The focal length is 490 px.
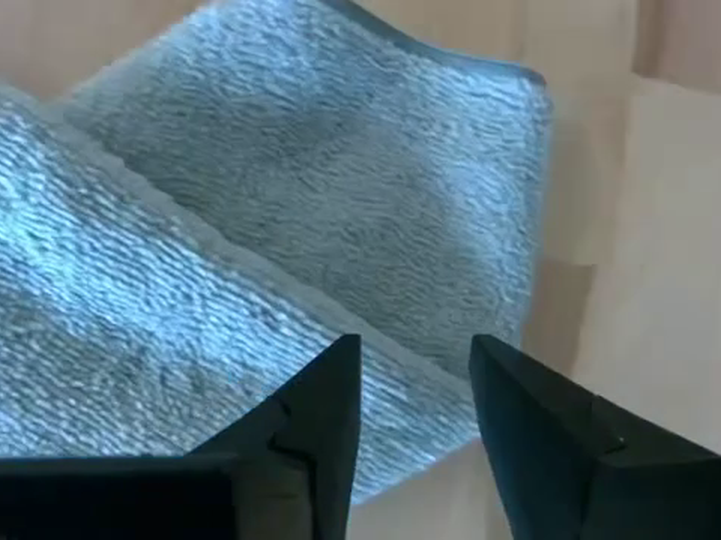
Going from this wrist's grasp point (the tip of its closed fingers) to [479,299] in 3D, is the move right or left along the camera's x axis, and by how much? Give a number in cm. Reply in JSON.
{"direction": "right", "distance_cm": 2.2}

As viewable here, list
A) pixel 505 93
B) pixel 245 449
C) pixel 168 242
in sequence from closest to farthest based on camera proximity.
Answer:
pixel 245 449
pixel 168 242
pixel 505 93

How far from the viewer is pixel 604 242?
155 millimetres

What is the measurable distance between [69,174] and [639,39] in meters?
0.186

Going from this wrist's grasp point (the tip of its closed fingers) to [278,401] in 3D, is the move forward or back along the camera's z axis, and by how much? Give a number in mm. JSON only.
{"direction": "back", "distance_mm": 37}

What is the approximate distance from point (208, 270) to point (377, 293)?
4.8cm

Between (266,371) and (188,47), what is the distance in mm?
99

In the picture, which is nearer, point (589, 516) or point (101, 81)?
point (589, 516)

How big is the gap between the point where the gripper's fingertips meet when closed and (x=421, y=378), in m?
0.027

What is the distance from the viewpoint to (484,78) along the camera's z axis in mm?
155

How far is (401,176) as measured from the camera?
15.0cm

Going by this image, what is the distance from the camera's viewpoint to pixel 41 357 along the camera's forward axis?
5.17 inches

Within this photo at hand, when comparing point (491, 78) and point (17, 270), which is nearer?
point (17, 270)

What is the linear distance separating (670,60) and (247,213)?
15.5cm

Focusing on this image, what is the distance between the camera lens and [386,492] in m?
0.139

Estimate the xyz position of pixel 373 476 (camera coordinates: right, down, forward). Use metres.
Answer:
(0.004, 0.057, 0.134)

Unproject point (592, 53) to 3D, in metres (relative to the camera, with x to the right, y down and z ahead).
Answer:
(0.079, -0.074, 0.163)

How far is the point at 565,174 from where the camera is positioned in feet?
0.513

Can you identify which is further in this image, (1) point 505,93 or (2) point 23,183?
(1) point 505,93

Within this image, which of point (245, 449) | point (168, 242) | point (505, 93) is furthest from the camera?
point (505, 93)

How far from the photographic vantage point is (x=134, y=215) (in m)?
0.132

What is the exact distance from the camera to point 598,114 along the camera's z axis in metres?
0.160

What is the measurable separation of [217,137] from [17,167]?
0.172 ft

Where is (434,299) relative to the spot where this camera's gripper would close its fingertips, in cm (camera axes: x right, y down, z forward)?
(0.8, -1.1, 3.7)

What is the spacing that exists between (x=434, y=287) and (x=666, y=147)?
0.313 feet

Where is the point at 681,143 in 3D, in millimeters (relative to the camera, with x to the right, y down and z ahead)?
(110, -44, 162)

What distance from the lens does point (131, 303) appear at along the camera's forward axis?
0.132m
